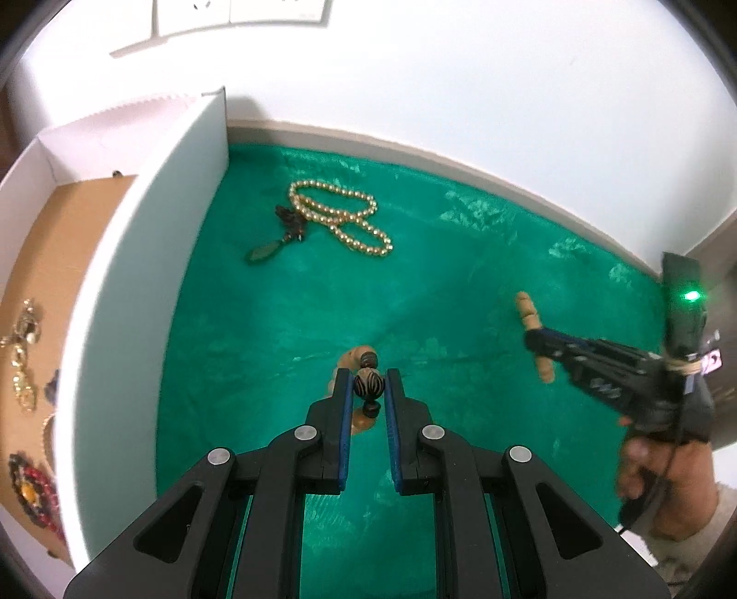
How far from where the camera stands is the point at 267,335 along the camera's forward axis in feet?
0.672

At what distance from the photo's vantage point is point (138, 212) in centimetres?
11.6

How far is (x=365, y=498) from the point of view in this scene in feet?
0.566

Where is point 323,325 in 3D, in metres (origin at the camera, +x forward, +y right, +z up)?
(0.220, -0.031, -0.016)

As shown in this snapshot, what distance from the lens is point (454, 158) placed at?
0.936 ft

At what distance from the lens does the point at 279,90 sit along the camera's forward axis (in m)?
0.211

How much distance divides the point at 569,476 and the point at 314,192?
16.78 inches

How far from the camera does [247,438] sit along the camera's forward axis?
170 millimetres

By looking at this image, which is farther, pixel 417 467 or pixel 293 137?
pixel 293 137

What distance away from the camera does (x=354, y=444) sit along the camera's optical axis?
18.8 cm

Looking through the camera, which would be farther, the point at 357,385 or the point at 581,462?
the point at 581,462

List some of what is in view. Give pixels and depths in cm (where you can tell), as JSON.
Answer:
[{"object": "red-beaded ornament", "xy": [35, 489]}, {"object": "tan wooden bead bracelet", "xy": [367, 386]}, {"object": "dark green pendant", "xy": [265, 251], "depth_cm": 23.1}, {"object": "green velvet cloth", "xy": [461, 286], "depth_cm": 27.2}, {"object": "brown floor", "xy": [73, 238]}]

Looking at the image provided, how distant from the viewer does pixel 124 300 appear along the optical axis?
114 millimetres

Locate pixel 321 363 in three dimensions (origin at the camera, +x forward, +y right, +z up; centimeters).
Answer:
(20.7, -3.1, -4.4)

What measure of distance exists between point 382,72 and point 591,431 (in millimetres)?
470

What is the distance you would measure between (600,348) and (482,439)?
133mm

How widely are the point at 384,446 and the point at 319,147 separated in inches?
11.37

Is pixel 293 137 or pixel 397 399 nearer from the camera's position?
pixel 397 399
